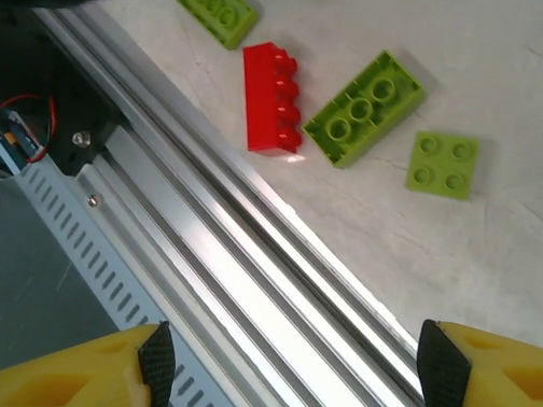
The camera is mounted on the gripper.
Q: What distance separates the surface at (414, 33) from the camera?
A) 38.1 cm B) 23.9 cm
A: B) 23.9 cm
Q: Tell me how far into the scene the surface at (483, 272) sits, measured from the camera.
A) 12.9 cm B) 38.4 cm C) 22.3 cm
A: C) 22.3 cm
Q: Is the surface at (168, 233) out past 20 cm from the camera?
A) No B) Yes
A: B) Yes
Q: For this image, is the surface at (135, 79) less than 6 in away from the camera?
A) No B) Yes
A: A) No
